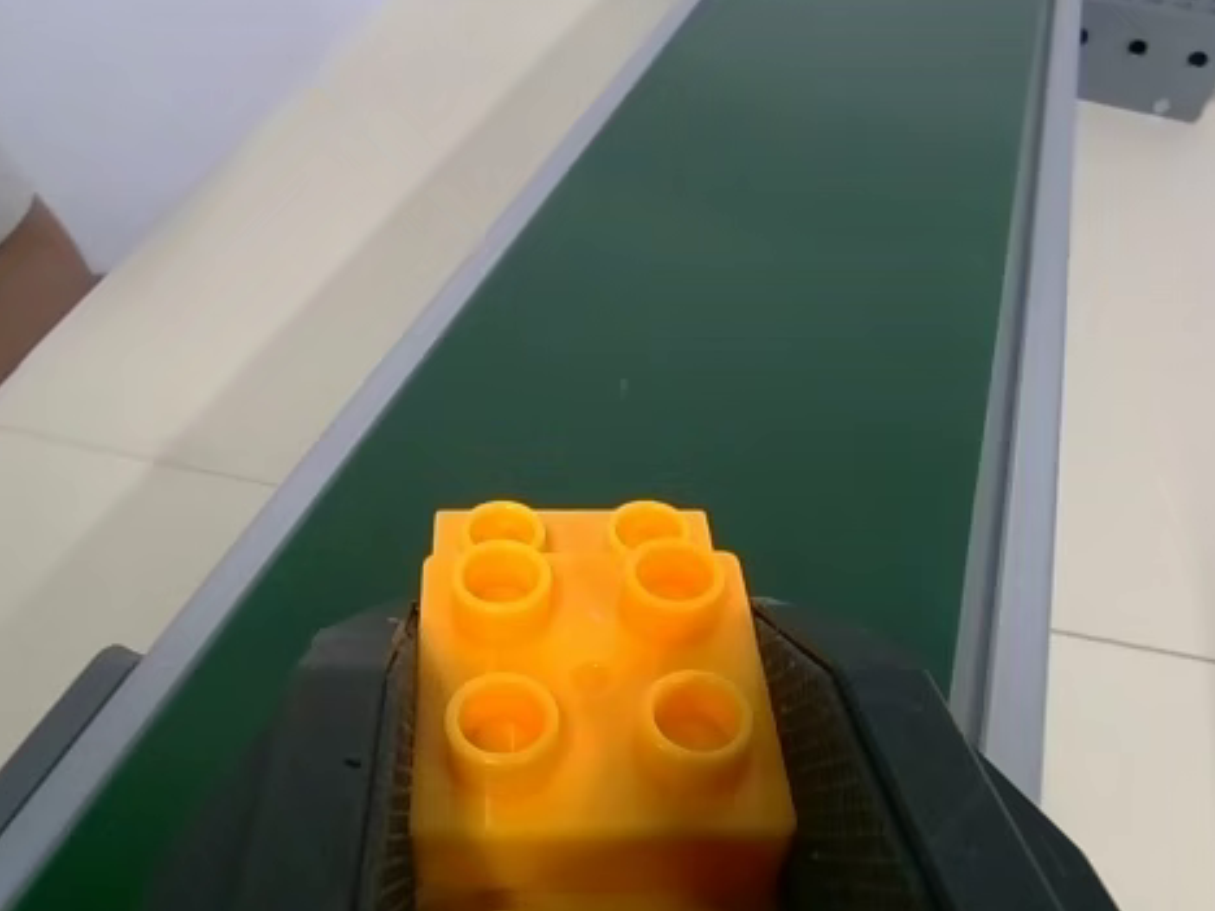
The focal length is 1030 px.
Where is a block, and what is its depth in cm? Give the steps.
Pixel: (598, 746)
Edge pixels: (419, 692), (767, 700)
Apparent size = sqrt((767 - 419)**2 + (700 - 692)**2) = 348 px
Real size ~ 2.9 cm
Depth = focal length * real size / apparent size = 1030 * 2.9 / 348 = 8.6 cm
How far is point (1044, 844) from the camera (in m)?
0.06
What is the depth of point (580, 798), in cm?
7.9
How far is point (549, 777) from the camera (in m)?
0.08
